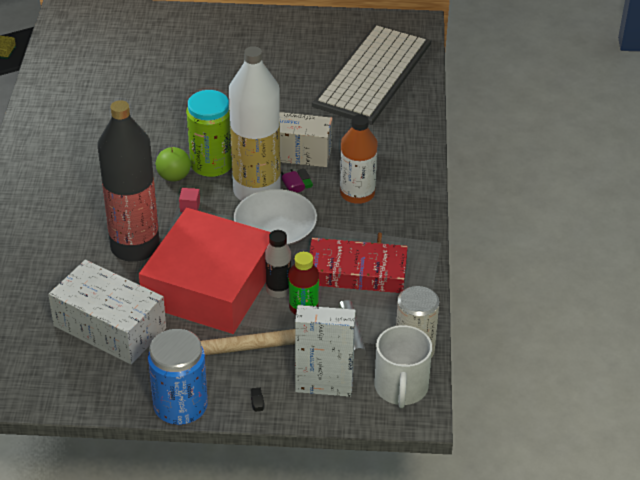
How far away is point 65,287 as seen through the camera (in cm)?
236.5

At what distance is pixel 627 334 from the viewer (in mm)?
3326

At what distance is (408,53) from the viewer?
2949 millimetres

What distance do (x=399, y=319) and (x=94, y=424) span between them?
0.510 m

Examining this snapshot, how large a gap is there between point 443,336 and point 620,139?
1.622 m

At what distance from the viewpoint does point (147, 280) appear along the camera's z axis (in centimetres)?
239.2

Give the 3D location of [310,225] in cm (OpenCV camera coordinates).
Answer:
(-1.7, -2.6, 256.0)

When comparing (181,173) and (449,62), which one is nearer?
(181,173)

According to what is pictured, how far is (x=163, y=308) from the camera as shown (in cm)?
236.9

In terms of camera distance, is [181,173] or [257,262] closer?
[257,262]

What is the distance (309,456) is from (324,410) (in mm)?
804

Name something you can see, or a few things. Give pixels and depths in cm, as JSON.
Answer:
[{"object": "box", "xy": [208, 269], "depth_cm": 239.8}, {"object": "bottle", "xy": [358, 162], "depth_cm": 257.0}]

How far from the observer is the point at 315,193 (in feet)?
8.716

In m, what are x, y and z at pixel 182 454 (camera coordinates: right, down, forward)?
(-0.293, 0.457, 3.061)

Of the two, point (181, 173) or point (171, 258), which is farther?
point (181, 173)

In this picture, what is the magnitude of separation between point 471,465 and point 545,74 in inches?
55.70

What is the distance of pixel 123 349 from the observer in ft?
7.644

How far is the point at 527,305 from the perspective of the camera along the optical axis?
11.125ft
